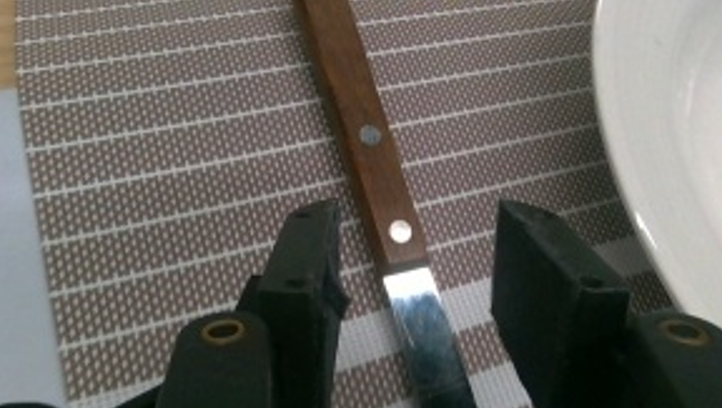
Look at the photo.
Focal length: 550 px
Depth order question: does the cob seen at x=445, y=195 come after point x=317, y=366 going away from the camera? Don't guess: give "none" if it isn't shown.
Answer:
none
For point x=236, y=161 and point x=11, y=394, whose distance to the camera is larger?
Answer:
Point x=236, y=161
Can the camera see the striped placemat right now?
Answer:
Yes
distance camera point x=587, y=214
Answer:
About 16.1 cm
